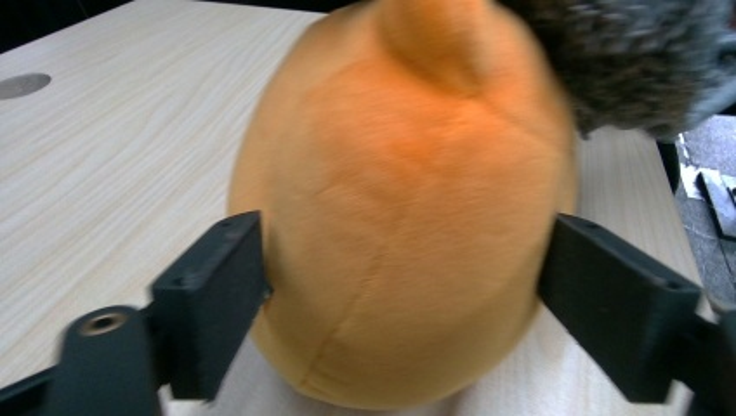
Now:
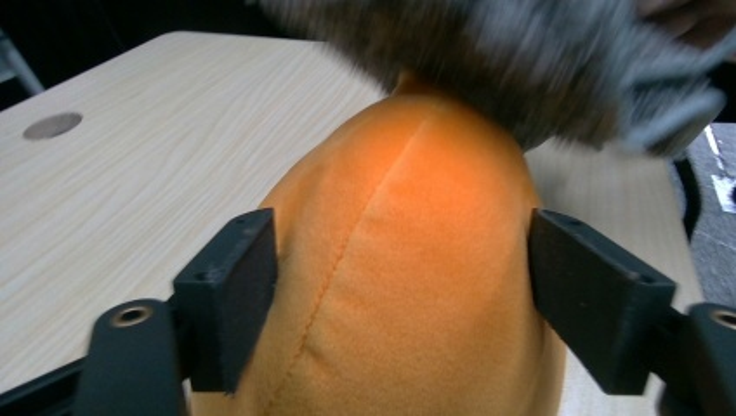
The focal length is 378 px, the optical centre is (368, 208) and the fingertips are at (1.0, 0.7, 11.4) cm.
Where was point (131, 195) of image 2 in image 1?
[109, 155]
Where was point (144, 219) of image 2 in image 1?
[124, 179]
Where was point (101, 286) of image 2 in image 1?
[66, 256]
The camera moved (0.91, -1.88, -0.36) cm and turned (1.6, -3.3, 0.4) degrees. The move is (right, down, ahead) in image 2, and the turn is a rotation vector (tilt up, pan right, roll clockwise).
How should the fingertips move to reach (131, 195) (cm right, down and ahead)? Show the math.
In image 1: (109, 155)
Lens distortion: small
With the camera's turn undone = (109, 155) rotated by (-1.6, 3.3, -0.4) degrees = (140, 169)
Shift in y = 169 - 195 = -26 px
Pixels from centre = 169 - 208 = -39 px
Depth = (focal length * move down - pixels from centre * move ahead) / shift = (378 * (-1.88) - (-39) * (-0.36)) / (-26) = (-710.64 - 14.04) / (-26) = -724.68 / (-26) = 27.9 cm
Right of the camera ~ -17.7 cm
Down from the camera ~ -1.0 cm
Offset = (right, down, depth) - fingertips = (-17.7, -1.0, 27.9) - (1.0, 0.7, 11.4) = (-18.7, -1.7, 16.5) cm
Between the fingers? no
